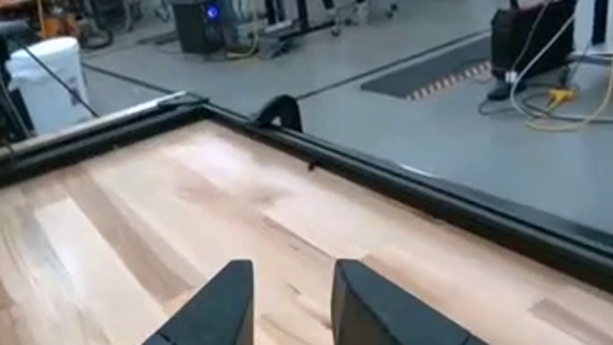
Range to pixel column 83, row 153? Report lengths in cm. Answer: 75 centimetres.
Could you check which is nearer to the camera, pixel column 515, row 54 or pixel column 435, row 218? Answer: Pixel column 435, row 218.
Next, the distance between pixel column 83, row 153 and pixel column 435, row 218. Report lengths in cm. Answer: 48 centimetres.
